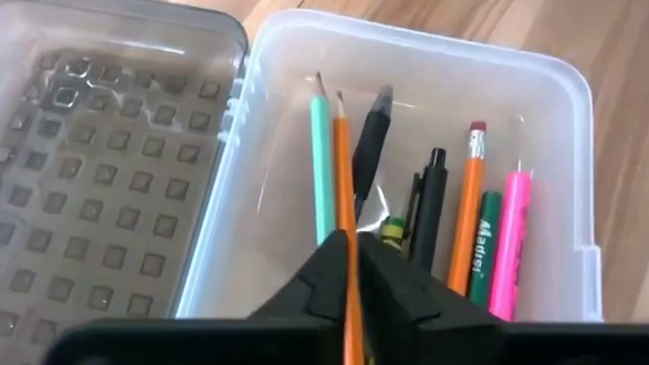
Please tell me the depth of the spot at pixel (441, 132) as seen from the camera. 166 millimeters
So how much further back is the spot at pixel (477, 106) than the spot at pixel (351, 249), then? 74 millimeters
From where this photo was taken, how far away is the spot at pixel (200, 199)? 158 millimeters
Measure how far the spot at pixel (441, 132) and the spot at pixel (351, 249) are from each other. 95 millimeters
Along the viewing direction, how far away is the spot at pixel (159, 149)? 167 millimeters
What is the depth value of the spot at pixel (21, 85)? 181 millimeters
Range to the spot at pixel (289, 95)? 173 millimeters
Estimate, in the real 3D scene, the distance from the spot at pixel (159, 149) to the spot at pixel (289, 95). 66 millimeters
